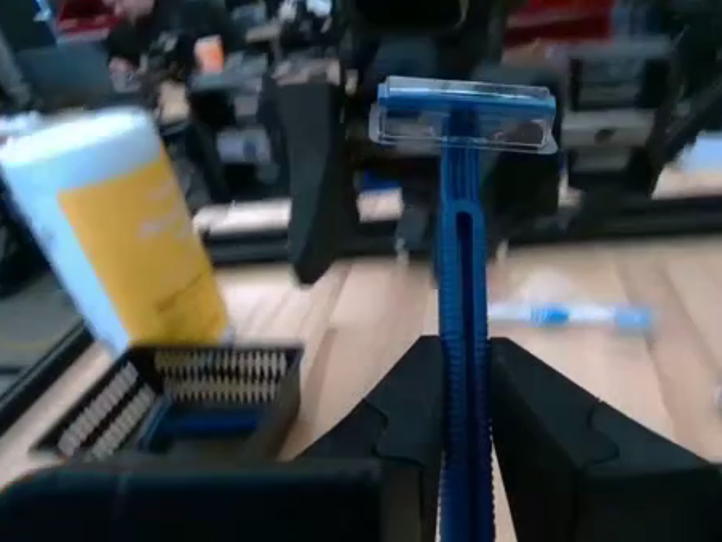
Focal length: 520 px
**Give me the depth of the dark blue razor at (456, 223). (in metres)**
approximately 0.100 m

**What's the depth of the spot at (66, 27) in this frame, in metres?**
approximately 4.385 m

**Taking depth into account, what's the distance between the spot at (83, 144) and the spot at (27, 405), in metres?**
approximately 0.244 m

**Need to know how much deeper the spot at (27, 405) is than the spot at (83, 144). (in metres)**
approximately 0.095 m

